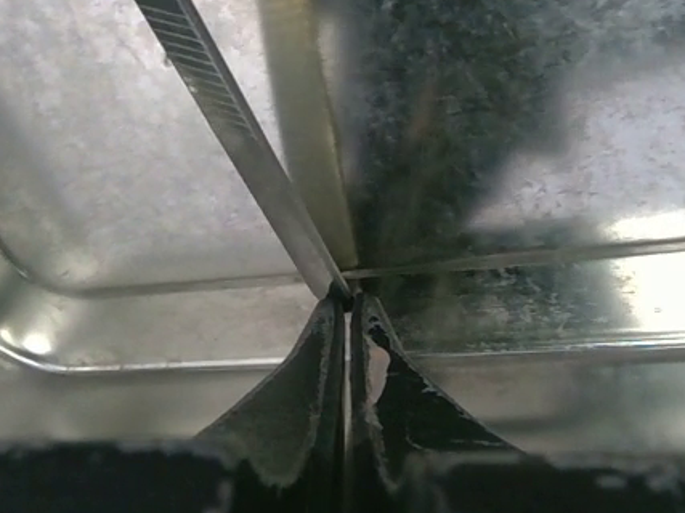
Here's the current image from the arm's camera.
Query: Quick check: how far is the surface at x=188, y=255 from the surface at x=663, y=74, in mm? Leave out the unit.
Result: 103
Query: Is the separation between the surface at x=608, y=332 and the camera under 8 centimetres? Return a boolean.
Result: false
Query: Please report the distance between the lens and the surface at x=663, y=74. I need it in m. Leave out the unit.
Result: 0.110
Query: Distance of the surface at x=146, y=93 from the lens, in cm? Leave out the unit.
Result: 13.0
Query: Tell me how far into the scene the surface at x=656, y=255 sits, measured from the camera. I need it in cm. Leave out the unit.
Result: 13.4
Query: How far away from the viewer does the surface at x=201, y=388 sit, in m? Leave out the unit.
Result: 0.181
